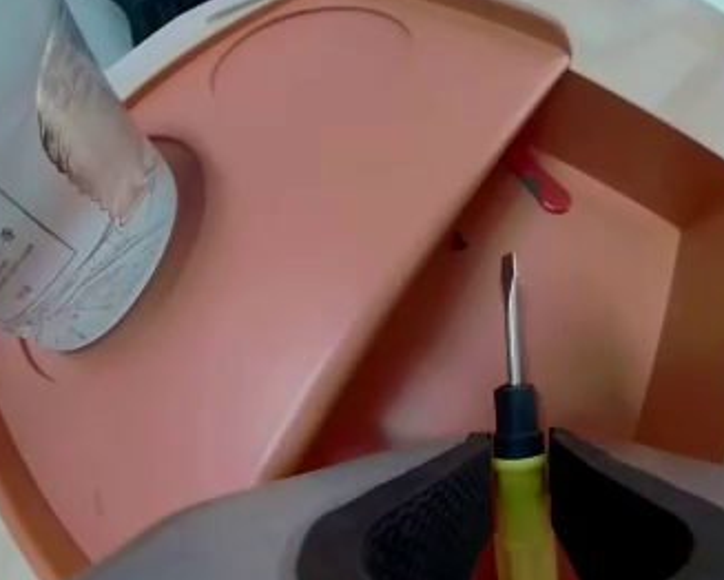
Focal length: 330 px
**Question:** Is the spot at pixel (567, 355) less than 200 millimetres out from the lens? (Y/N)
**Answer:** Y

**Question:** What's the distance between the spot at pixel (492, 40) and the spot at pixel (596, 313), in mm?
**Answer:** 131

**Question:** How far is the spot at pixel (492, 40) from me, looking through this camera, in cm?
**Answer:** 11.3

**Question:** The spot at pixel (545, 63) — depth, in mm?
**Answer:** 104

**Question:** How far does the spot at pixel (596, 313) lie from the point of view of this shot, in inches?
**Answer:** 4.8

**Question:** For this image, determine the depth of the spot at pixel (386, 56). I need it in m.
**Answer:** 0.115

